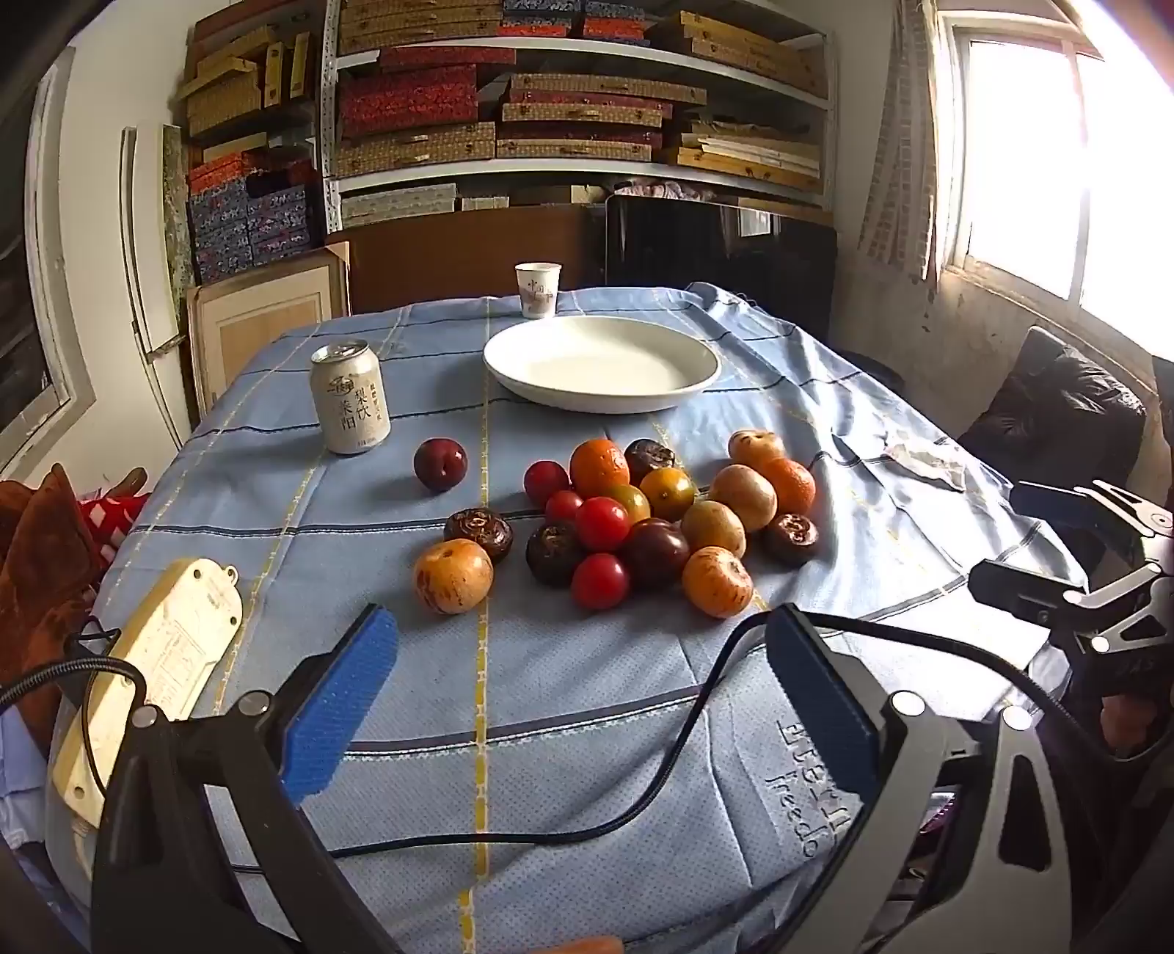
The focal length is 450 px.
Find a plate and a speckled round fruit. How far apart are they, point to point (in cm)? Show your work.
Plate: pixel (572, 362), depth ≈ 52.2 cm
Speckled round fruit: pixel (454, 571), depth ≈ 22.2 cm
Difference across the image ≈ 19.6 cm
Depth difference = 52.2 − 22.2 = 30.0 cm
Straight-line distance = √(difference across the image² + depth difference²) = √(19.6² + 30.0²) = 35.8 cm
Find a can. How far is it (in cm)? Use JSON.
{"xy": [344, 372], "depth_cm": 32.3}
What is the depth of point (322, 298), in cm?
120.0
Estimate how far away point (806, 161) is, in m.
1.297
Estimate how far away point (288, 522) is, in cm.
29.3
